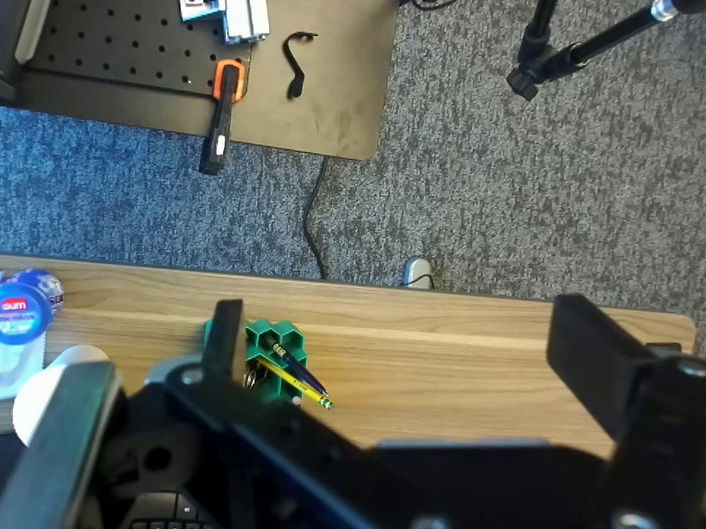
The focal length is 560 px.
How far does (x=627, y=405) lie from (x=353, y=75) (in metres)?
0.527

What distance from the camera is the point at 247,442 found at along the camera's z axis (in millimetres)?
88

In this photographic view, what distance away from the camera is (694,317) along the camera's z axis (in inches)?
64.24

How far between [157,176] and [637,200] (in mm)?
1205

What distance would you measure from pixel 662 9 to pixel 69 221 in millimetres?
1165

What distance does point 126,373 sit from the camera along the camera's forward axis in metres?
0.585

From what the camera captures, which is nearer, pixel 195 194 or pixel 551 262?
pixel 195 194

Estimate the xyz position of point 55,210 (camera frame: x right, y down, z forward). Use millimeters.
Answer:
(-662, -121, 1194)

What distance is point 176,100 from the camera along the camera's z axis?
0.553 meters

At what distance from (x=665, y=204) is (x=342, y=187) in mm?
862

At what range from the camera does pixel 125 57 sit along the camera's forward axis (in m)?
0.527

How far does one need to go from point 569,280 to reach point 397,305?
0.983 meters

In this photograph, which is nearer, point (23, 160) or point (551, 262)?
point (23, 160)

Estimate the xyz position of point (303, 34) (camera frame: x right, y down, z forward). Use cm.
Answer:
(-5.2, -23.9, 57.8)

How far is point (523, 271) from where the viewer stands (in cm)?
147.4

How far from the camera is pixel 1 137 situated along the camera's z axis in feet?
3.742

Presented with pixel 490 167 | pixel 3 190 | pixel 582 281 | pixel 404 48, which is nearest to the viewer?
pixel 3 190

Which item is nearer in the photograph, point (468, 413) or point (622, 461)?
point (622, 461)

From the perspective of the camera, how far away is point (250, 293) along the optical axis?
2.014ft

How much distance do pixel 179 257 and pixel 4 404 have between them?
2.471 ft

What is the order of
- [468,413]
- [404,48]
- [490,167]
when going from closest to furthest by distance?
[468,413] → [404,48] → [490,167]

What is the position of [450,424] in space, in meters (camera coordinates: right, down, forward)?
(0.119, 0.198, 0.712)

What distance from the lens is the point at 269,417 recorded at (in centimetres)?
9.3
